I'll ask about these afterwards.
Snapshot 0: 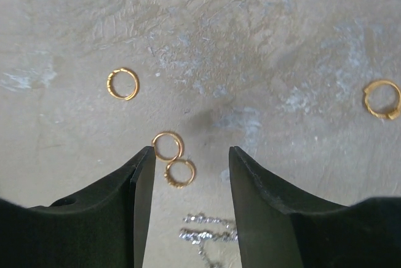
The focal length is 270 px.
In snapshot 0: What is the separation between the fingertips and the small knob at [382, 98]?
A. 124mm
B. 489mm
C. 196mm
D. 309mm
A. 124mm
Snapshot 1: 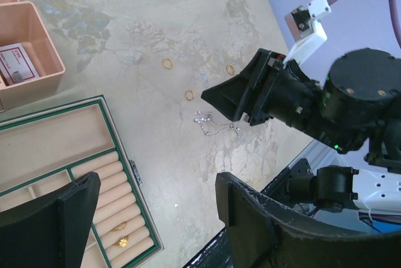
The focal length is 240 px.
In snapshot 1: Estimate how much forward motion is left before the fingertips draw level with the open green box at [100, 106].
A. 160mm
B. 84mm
A. 160mm
